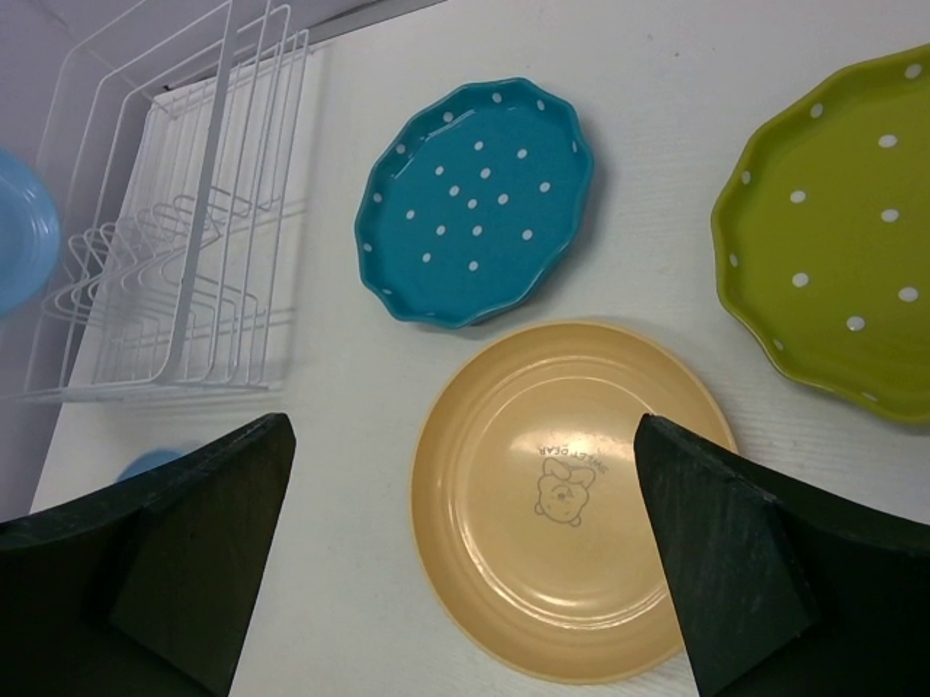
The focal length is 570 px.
<question>Rotating the image by a half turn, which half holds the dish rack at pixel (172,211), right or left?</question>
<answer>right</answer>
<question>If each half of the frame held a separate inventory, which half's inventory, left or right, would be missing the lime green dotted plate at pixel (821,211)?</question>
<answer>left</answer>
